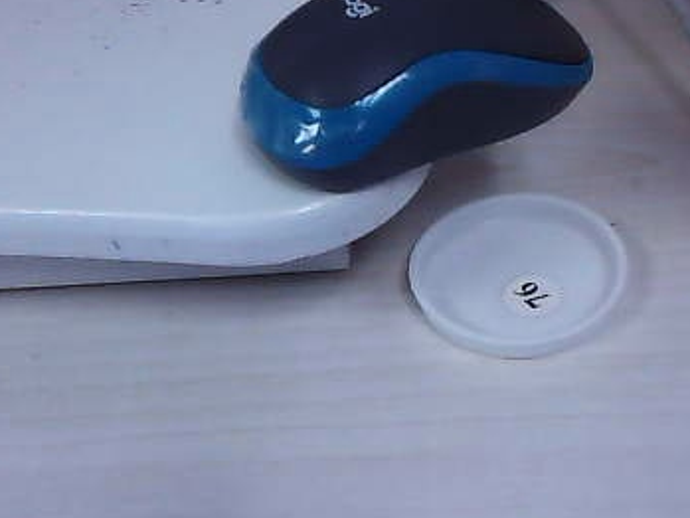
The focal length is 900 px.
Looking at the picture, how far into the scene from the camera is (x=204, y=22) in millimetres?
307

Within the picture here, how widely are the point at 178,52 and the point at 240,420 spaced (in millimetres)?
121

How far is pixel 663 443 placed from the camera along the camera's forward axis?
231 mm

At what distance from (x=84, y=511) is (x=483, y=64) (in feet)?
0.52

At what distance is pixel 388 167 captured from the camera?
9.38 inches

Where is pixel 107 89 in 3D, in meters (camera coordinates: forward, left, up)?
(0.284, 0.073, 0.052)

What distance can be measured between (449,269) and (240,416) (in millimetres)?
83

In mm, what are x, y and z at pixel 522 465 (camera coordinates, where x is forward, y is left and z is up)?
(231, -47, -54)

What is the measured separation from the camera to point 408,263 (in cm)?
29.2

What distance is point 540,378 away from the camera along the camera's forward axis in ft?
0.82

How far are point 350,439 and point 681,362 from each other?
9.6 centimetres

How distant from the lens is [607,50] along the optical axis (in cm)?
36.7

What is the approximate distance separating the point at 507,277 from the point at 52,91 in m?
0.15

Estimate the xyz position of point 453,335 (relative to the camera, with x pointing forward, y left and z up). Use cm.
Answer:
(26.6, -3.2, -2.3)

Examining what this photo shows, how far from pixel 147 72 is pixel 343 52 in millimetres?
84

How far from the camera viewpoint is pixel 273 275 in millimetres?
295

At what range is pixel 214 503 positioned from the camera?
234mm

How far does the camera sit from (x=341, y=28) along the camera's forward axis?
236 mm
